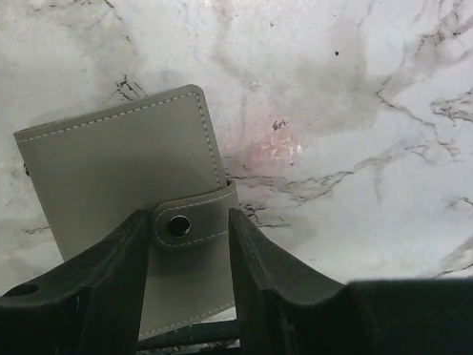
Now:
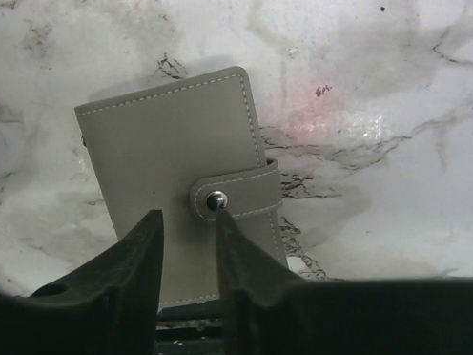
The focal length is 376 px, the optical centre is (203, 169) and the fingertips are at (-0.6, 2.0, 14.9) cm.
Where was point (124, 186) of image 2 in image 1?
[70, 214]
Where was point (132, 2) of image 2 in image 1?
[93, 18]
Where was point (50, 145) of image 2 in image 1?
out of view
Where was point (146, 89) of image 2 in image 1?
[101, 110]
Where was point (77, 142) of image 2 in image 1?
[18, 164]
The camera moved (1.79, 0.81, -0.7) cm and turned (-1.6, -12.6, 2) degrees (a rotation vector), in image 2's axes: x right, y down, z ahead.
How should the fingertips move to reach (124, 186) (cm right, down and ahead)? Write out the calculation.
Same point in image 1: (70, 214)
Lens distortion: small
With the camera's turn undone = (70, 214) rotated by (1.6, 12.6, -2) degrees = (159, 204)
Shift in x = 159 - 124 = 35 px
Pixels from centre = 159 - 203 = -44 px
Depth = (focal length * move right - pixels from centre * move ahead) / shift = (376 * 1.79 - (-44) * (-0.7)) / 35 = (673.04 - 30.8) / 35 = 642.24 / 35 = 18.3 cm
Right of the camera = (x - centre x) * depth / focal length = (124 - 203) * 18.3 / 376 = -3.8 cm
Down from the camera = (y - centre y) * depth / focal length = (186 - 169) * 18.3 / 376 = 0.8 cm
From the fingertips = (right, down, depth) - fingertips = (-3.8, 0.8, 18.3) - (-0.6, 2.0, 14.9) = (-3.2, -1.2, 3.4) cm
Between the fingers? no
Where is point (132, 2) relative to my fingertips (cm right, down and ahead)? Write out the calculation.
Same point in image 1: (93, 18)
Lens distortion: small
With the camera's turn undone = (93, 18) rotated by (1.6, 12.6, -2) degrees = (173, 14)
Shift in x = 173 - 132 = 41 px
Pixels from centre = 173 - 203 = -30 px
Depth = (focal length * move right - pixels from centre * move ahead) / shift = (376 * 1.79 - (-30) * (-0.7)) / 41 = (673.04 - 21) / 41 = 652.04 / 41 = 15.9 cm
Right of the camera = (x - centre x) * depth / focal length = (132 - 203) * 15.9 / 376 = -3.0 cm
Down from the camera = (y - centre y) * depth / focal length = (2 - 169) * 15.9 / 376 = -7.1 cm
From the fingertips = (right, down, depth) - fingertips = (-3.0, -7.1, 15.9) - (-0.6, 2.0, 14.9) = (-2.4, -9.1, 1.0) cm
Between the fingers? no
